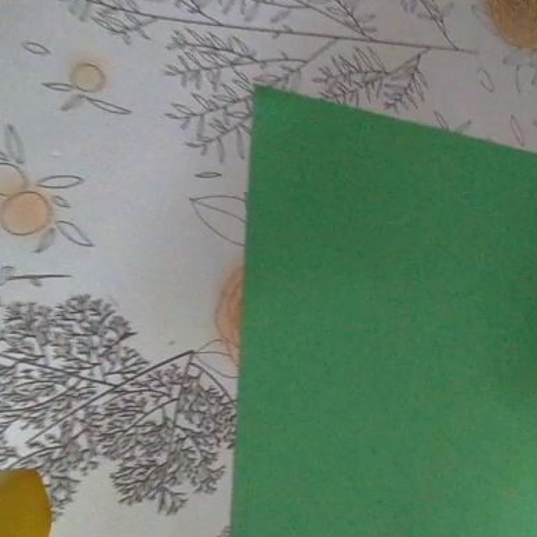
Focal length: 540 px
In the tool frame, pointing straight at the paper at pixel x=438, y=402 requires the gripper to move down.
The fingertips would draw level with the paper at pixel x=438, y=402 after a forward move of 9 cm.
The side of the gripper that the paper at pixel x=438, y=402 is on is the right.
